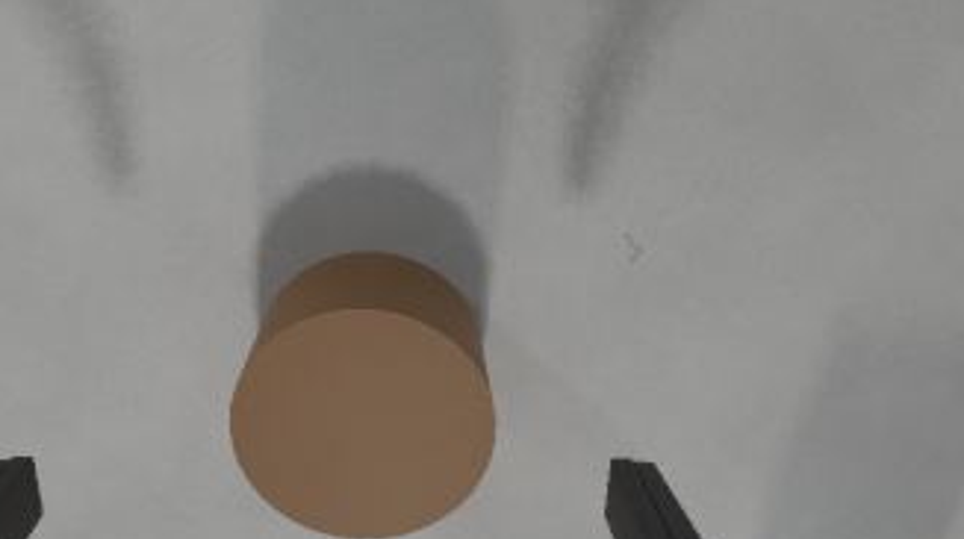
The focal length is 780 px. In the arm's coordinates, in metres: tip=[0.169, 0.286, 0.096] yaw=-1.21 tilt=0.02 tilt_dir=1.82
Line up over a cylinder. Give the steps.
Cylinder: at (364, 399)
Where the gripper would land: (339, 393)
Offset right in the image ≈ 0.003 m
Offset up in the image ≈ 0.000 m
Image right, in the arm's axes = (cos(yaw), sin(yaw)) = (cos(-1.21), sin(-1.21)) = (0.353, -0.936)
Image up, in the arm's axes = (-sin(yaw), cos(yaw)) = (0.936, 0.353)
Move = offset right * image right + offset up * image up = 0.003 * (0.353, -0.936) + 0.000 * (0.936, 0.353) = (0.001, -0.003) m
New position = tip + move = (0.169, 0.286) + (0.001, -0.003) = (0.170, 0.283) m
Length of the move = sqrt(0.001^2 + (-0.003)^2) = 0.003 m
Lined up before moving (within 0.02 m)? 0.003 < 0.02, so yes
